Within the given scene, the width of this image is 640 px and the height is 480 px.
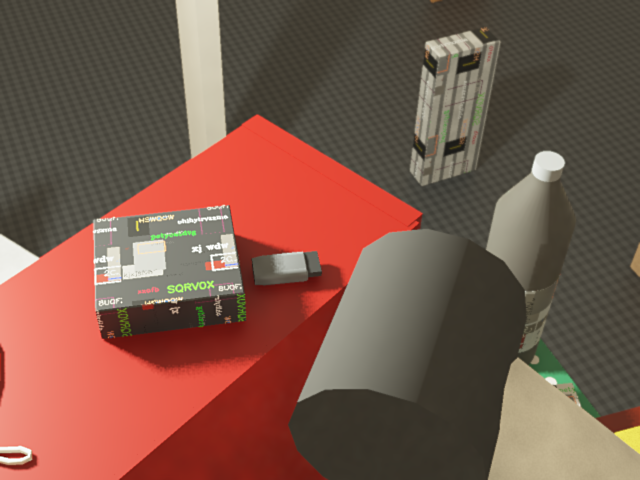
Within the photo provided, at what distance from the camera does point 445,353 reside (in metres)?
0.358

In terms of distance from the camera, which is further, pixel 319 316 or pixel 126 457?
pixel 319 316

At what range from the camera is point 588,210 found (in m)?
2.712

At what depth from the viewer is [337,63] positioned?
3.186 meters

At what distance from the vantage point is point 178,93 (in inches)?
120.09

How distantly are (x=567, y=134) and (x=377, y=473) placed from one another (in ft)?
8.902

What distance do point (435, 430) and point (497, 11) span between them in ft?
10.752

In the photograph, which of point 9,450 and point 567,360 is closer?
point 9,450

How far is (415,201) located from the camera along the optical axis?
2722 millimetres

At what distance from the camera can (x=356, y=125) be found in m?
2.957

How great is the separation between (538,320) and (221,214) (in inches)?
23.68

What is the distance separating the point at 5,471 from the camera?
0.501m

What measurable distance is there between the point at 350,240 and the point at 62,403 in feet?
0.700

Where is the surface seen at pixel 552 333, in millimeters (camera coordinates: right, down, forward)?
(596, 240, 2393)

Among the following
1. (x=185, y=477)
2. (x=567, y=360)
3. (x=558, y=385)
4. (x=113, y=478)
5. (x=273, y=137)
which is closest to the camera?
(x=113, y=478)

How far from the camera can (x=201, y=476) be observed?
0.576 metres

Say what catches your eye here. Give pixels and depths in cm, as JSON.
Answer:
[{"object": "box", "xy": [167, 272], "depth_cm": 56.7}]

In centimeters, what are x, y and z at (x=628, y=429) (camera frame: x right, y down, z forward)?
(35.3, 21.7, 106.8)
